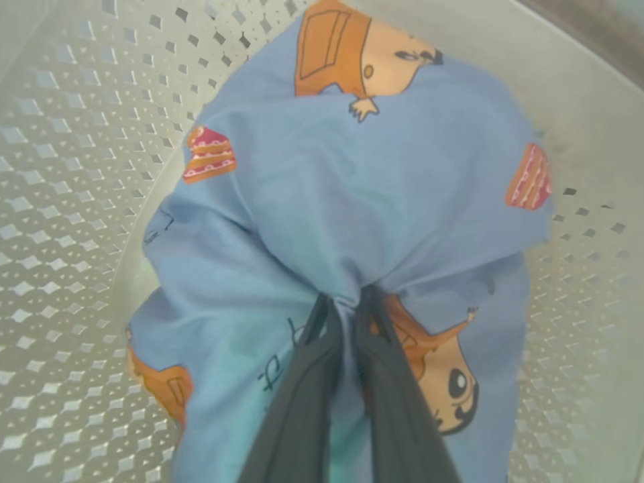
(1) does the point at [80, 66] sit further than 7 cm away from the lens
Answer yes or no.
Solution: Yes
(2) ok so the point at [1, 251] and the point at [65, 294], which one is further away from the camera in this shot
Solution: The point at [65, 294]
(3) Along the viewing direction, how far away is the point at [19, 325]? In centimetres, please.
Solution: Around 15 cm
